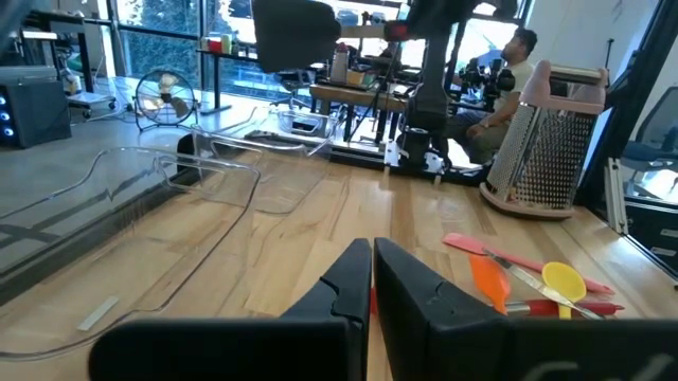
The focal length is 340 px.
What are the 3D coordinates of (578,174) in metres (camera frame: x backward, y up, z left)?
(-0.599, 0.035, -0.418)

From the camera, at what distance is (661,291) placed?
445 mm

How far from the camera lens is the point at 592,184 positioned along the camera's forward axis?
2.257 feet

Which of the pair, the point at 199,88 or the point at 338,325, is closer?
the point at 338,325

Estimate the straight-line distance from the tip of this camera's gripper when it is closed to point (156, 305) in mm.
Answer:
280

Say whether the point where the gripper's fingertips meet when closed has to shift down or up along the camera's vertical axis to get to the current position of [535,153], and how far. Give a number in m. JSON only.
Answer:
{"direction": "up", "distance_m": 0.088}

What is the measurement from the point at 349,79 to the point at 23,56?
10.915 feet

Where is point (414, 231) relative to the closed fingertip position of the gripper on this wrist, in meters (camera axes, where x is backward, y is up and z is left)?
(-0.400, -0.036, -0.098)

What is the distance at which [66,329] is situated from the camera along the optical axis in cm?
27.3

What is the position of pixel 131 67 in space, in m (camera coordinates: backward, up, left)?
(-4.453, 1.665, 2.745)

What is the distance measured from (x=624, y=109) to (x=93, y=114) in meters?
4.780

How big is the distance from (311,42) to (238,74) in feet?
14.853

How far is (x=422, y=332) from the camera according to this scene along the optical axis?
0.201 ft

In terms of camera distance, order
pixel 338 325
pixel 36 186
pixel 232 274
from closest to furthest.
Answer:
pixel 338 325, pixel 232 274, pixel 36 186

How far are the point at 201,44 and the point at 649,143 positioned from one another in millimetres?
5066

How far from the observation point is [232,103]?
15.167 ft

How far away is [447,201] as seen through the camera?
24.94 inches

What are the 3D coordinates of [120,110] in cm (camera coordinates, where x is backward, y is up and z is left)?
(-422.2, 103.8, 274.6)

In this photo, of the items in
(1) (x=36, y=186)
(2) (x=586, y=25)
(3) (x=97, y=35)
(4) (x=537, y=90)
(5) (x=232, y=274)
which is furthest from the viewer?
(3) (x=97, y=35)

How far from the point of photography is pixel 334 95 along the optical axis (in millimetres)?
2125

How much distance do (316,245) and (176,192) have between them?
243 mm

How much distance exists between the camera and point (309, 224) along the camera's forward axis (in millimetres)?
489

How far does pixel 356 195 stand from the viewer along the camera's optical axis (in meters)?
0.610

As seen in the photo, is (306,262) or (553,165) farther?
(553,165)

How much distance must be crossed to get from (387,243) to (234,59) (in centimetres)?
482.2

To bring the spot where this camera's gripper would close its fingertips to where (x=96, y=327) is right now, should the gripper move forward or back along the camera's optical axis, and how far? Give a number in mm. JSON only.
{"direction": "forward", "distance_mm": 170}

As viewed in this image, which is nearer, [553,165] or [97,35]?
[553,165]
